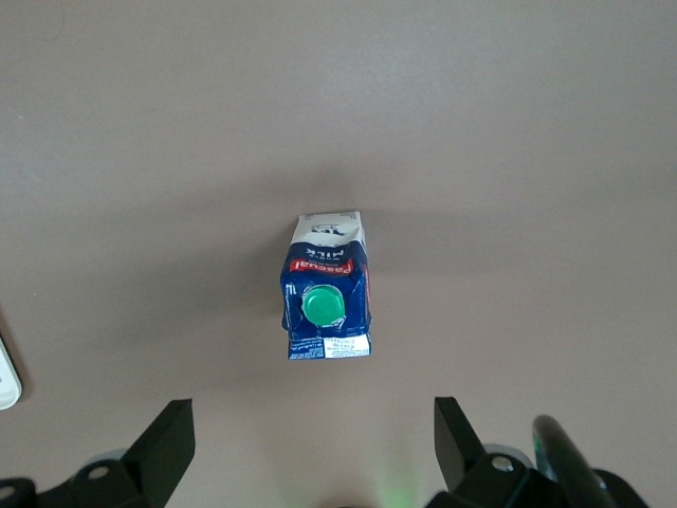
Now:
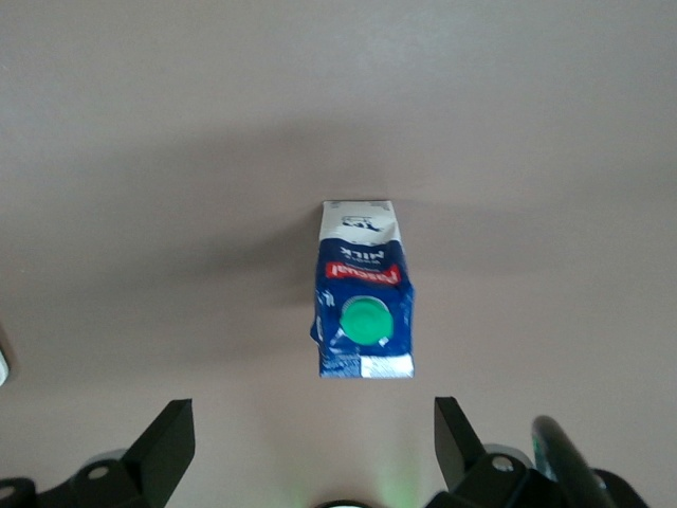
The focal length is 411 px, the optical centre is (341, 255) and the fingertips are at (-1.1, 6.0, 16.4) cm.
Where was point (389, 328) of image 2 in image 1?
[343, 310]
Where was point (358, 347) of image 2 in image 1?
[319, 329]
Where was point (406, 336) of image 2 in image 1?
[360, 316]
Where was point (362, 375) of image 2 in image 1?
[325, 356]
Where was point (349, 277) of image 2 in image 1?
[309, 270]
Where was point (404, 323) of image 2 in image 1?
[357, 305]
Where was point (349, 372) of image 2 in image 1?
[314, 353]
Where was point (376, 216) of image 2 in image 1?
[342, 223]
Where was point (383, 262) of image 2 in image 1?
[342, 259]
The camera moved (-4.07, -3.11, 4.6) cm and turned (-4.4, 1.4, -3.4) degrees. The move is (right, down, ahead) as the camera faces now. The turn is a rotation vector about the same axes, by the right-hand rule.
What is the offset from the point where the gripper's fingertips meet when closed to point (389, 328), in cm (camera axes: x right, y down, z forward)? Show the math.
Match in image 1: (343, 310)
Lens distortion: small
Without the rotation = (343, 310) rotated by (4.4, -1.4, 3.4) degrees = (331, 278)
Disparity in x = 331 - 389 = -58 px
Pixels from centre = 331 - 341 = -10 px
Depth = (focal length · move right - pixels from centre · move ahead) / disparity = (411 · (-4.07) - (-10) · 4.6) / (-58) = (-1672.77 - (-46)) / (-58) = -1626.77 / (-58) = 28.0 cm
Right of the camera = (x - centre x) · depth / focal length = (389 - 341) · 28.0 / 411 = 3.3 cm
Down from the camera = (y - centre y) · depth / focal length = (328 - 255) · 28.0 / 411 = 5.0 cm
Offset = (right, down, depth) - fingertips = (3.3, 5.0, 28.0) - (-1.1, 6.0, 16.4) = (4.4, -1.0, 11.6) cm
Between the fingers? no
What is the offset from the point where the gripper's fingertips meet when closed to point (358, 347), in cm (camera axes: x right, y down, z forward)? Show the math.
Match in image 1: (319, 329)
Lens distortion: small
Without the rotation = (319, 329) rotated by (4.4, -1.4, 3.4) degrees = (306, 295)
Disparity in x = 306 - 358 = -52 px
Pixels from centre = 306 - 341 = -35 px
Depth = (focal length · move right - pixels from centre · move ahead) / disparity = (411 · (-4.07) - (-35) · 4.6) / (-52) = (-1672.77 - (-161)) / (-52) = -1511.77 / (-52) = 29.1 cm
Right of the camera = (x - centre x) · depth / focal length = (358 - 341) · 29.1 / 411 = 1.2 cm
Down from the camera = (y - centre y) · depth / focal length = (347 - 255) · 29.1 / 411 = 6.5 cm
Offset = (right, down, depth) - fingertips = (1.2, 6.5, 29.1) - (-1.1, 6.0, 16.4) = (2.3, 0.5, 12.7) cm
Between the fingers? no
